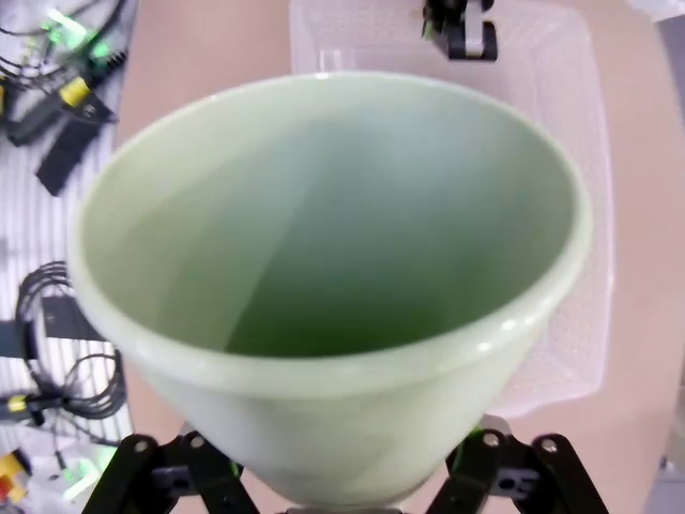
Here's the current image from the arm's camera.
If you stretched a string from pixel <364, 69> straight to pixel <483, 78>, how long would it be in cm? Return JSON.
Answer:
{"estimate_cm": 10.4}
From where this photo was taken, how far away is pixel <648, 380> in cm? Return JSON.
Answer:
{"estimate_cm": 31.4}
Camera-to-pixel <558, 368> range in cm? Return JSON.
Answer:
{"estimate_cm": 28.3}
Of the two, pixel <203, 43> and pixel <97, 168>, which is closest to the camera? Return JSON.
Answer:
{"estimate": "pixel <203, 43>"}
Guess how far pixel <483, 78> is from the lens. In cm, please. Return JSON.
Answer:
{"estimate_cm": 29.6}
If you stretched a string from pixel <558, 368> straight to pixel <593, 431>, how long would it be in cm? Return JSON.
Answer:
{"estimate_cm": 12.0}
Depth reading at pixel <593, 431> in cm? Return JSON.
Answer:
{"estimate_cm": 31.8}
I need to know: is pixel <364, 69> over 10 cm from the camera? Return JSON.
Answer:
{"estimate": true}
